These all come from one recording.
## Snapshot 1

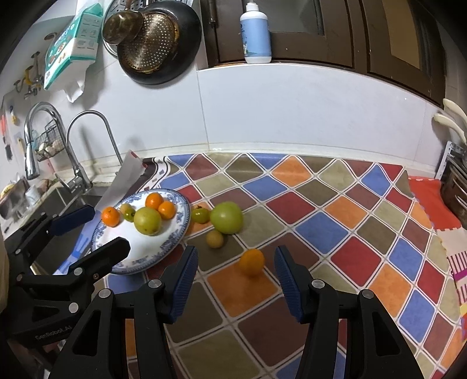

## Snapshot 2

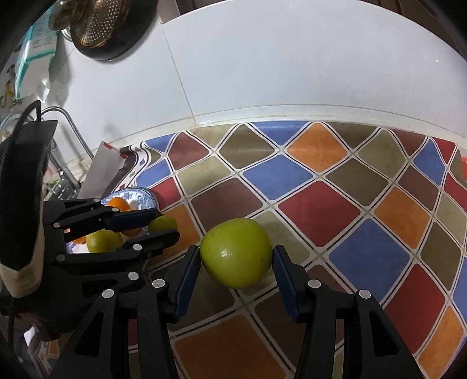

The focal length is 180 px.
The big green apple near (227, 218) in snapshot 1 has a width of 5.0cm.
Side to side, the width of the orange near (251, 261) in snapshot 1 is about 3.3cm.
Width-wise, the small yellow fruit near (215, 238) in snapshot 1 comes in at 2.7cm.
